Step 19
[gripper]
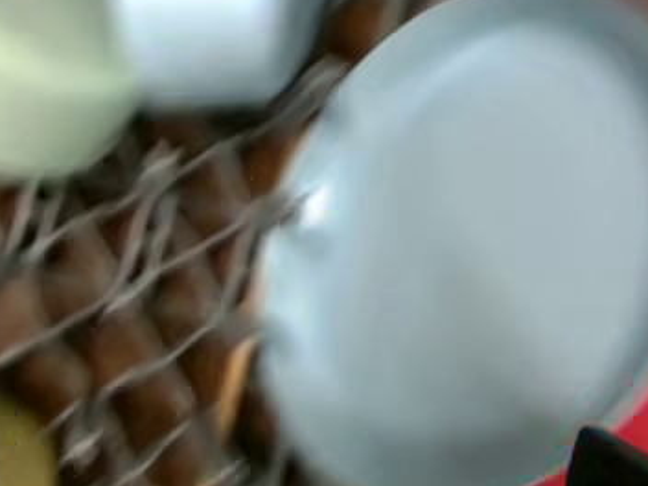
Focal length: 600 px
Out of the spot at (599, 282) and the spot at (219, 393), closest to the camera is the spot at (599, 282).
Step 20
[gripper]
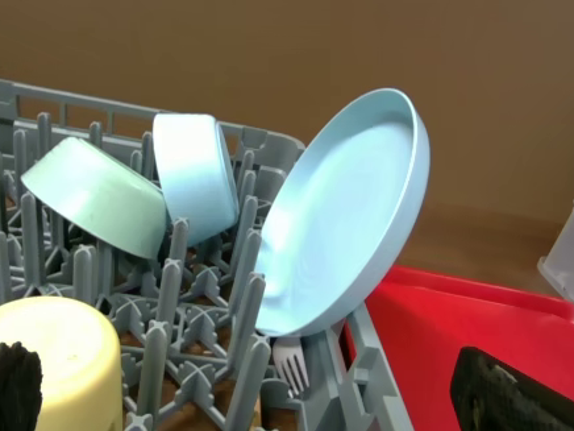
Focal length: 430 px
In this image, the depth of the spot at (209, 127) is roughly 34.4 cm.
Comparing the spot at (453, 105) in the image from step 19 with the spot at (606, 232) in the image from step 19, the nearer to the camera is the spot at (606, 232) in the image from step 19.
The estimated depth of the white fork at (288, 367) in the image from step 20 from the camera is 28.7 cm.
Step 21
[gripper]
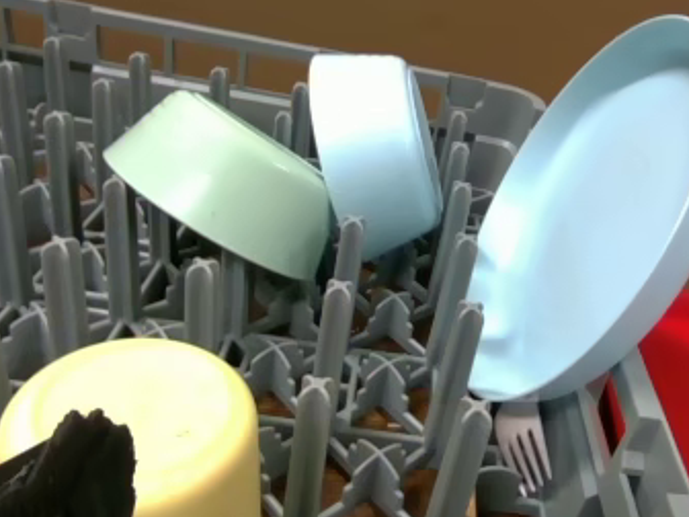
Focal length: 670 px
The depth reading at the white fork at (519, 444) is 28.5 cm.
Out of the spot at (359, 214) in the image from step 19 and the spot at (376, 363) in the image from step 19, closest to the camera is the spot at (376, 363) in the image from step 19.
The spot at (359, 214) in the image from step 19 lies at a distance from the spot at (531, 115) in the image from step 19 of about 8.9 cm.
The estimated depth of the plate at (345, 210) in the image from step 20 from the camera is 31.9 cm.
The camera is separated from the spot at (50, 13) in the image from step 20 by 49.5 cm.
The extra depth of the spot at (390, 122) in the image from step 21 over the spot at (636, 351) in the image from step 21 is 9.5 cm.
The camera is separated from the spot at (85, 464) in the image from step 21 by 9.2 cm.
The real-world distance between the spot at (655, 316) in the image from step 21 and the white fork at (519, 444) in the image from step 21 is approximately 10.4 cm.
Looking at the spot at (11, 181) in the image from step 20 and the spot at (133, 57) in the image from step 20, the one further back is the spot at (133, 57) in the image from step 20.
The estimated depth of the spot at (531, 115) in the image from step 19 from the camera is 21.5 cm.
